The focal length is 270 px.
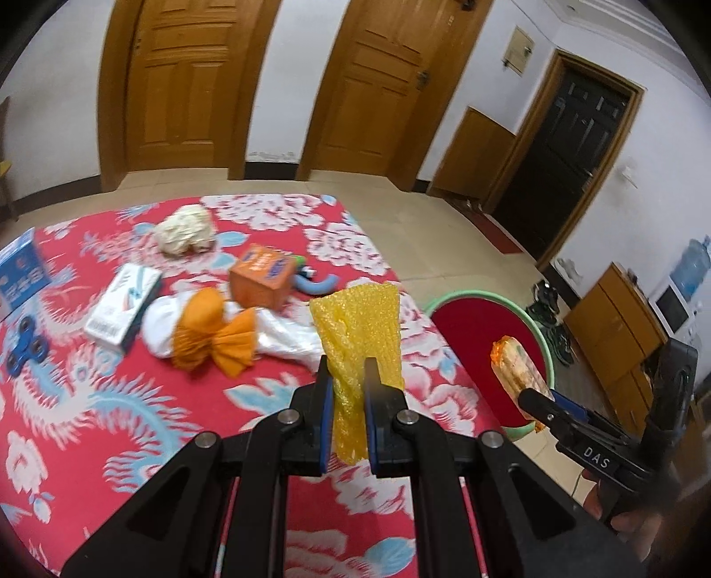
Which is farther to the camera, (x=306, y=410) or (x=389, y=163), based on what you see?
(x=389, y=163)

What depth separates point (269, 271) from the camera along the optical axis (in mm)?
224

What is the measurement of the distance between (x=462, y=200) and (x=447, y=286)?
1461mm

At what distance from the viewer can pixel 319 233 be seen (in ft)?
1.193

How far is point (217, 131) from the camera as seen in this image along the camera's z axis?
1.380 metres

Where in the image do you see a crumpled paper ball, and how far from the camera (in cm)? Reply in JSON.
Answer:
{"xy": [184, 229], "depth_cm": 24.2}

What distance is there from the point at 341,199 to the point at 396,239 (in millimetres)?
456

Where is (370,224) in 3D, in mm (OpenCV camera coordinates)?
(108, -404, 1554)

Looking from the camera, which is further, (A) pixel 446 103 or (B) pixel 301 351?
(A) pixel 446 103

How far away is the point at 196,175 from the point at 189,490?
1.878m

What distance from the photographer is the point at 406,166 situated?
6.614 feet

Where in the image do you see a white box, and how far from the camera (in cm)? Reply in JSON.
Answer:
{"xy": [122, 309], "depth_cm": 17.6}

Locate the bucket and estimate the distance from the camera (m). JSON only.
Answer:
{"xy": [471, 320], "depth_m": 0.450}

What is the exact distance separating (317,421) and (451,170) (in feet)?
8.071

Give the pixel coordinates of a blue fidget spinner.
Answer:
[22,355]

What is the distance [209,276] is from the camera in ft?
0.846

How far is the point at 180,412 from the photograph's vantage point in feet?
0.525

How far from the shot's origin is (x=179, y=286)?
23.6cm

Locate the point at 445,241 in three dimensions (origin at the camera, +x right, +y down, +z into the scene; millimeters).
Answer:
(615, -345, 1701)

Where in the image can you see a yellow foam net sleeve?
(360, 324)

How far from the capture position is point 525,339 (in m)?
0.395

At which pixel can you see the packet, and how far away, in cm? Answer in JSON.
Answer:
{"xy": [517, 367], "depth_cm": 18.8}

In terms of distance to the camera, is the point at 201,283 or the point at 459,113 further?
the point at 459,113
